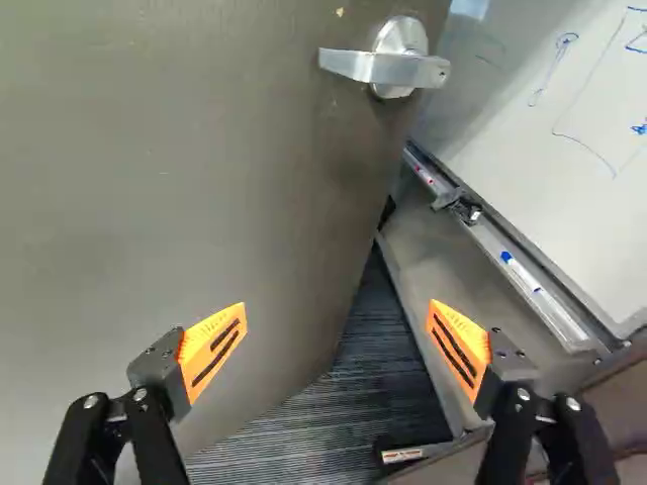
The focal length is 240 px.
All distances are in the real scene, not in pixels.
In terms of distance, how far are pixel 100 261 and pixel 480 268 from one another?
1.008 m

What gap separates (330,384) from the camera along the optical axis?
3.086 ft

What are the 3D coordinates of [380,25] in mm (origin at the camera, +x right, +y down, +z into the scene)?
(51, -245, 256)

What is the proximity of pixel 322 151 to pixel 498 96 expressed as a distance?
0.643 metres

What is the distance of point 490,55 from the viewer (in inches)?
26.51

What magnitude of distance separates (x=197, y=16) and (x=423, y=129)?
1.026 m

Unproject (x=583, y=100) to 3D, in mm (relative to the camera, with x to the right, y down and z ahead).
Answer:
(489, -295, 449)

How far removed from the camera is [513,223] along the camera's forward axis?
0.608 meters

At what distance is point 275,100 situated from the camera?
0.246 metres

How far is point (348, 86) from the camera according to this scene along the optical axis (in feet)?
0.914

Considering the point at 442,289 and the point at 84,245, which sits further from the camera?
the point at 442,289

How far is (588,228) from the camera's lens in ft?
1.466

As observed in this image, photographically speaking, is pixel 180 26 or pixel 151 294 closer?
pixel 180 26

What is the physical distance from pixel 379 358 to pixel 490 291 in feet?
1.720

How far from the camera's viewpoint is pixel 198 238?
0.968 ft

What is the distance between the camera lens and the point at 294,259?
419 mm

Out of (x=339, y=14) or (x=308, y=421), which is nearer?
(x=339, y=14)

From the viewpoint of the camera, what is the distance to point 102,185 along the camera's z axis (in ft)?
0.690

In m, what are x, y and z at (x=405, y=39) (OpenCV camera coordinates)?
(0.083, -0.243, 0.272)

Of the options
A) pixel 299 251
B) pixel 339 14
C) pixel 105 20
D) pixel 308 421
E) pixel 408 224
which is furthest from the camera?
pixel 408 224

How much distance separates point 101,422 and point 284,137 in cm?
27.3

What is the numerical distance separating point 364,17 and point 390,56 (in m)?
0.061

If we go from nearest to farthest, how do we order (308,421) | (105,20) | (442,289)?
(105,20)
(308,421)
(442,289)
